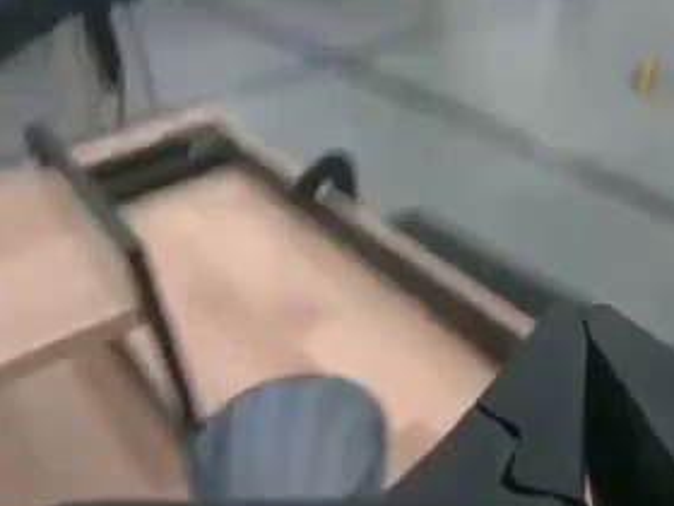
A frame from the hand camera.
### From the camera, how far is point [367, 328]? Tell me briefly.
Close to 0.60 m.

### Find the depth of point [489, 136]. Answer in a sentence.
The camera is 2.68 m from point [489, 136].

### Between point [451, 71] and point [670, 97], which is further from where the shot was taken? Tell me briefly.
Probably point [451, 71].

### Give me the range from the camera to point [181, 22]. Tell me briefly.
Somewhere near 4.28 m.

